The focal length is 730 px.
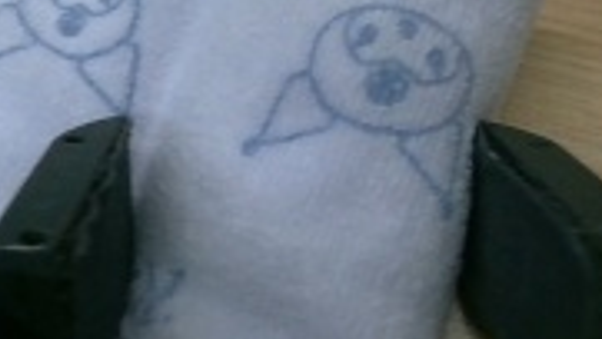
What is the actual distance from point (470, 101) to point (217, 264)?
0.112ft

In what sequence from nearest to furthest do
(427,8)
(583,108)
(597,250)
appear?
(597,250), (427,8), (583,108)

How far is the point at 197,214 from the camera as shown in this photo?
0.082 metres

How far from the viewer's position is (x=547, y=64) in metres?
0.122

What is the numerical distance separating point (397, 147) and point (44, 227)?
1.51 inches

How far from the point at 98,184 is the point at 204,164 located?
0.013 meters

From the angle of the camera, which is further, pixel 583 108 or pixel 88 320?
pixel 583 108

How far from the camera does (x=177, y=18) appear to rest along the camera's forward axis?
9.0 centimetres

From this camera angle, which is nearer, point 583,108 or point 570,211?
point 570,211

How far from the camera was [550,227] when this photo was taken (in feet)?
0.239

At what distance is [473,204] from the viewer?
0.087 metres

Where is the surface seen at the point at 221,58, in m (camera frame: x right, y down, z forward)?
(-0.010, -0.013, 0.086)

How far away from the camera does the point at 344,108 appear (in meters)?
0.082

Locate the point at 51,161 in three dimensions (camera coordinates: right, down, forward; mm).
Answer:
(-28, -1, 79)

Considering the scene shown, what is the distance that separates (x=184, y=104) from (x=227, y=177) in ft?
0.037

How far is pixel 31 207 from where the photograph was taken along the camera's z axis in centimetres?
6.9

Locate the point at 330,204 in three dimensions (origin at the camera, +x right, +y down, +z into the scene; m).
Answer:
(0.003, 0.004, 0.079)

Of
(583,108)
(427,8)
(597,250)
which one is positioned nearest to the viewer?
(597,250)

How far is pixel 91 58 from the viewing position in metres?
0.091

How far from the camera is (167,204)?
84mm
